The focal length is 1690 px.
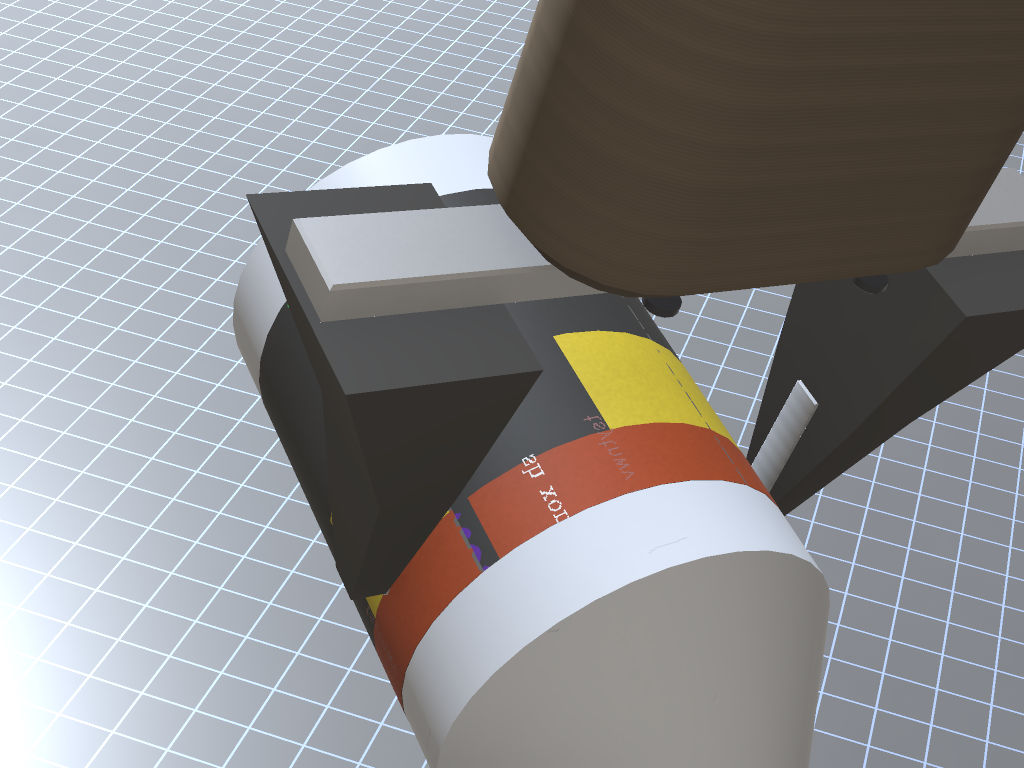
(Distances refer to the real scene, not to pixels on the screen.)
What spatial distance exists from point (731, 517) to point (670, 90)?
0.08 metres

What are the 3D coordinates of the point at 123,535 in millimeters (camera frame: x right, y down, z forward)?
(-152, 59, 662)

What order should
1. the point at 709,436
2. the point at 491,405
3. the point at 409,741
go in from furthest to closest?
the point at 409,741
the point at 709,436
the point at 491,405

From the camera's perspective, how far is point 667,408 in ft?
0.85

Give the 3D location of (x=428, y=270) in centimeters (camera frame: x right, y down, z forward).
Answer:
(-1.0, -1.4, 20.4)

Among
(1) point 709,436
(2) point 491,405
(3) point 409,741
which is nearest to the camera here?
(2) point 491,405

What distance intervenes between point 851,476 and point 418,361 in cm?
57.3

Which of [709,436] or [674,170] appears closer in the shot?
[674,170]

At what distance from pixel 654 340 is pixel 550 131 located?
8.5cm

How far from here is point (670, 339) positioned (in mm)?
829

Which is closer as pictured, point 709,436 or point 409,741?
point 709,436

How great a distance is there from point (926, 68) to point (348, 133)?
31.76 inches

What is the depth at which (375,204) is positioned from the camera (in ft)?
0.72

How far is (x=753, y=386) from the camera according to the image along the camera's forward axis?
0.80 metres

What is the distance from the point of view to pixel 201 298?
81.4 centimetres

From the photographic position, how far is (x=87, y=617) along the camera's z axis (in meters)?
0.62

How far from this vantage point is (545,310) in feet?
0.88

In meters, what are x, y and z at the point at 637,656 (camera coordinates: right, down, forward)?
(0.017, 0.038, 0.234)

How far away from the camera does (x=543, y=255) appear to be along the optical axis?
0.21 metres

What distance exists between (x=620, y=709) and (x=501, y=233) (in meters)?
0.07

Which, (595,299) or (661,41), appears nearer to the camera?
(661,41)

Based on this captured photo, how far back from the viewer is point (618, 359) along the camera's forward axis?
264 mm

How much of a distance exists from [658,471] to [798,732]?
0.140ft
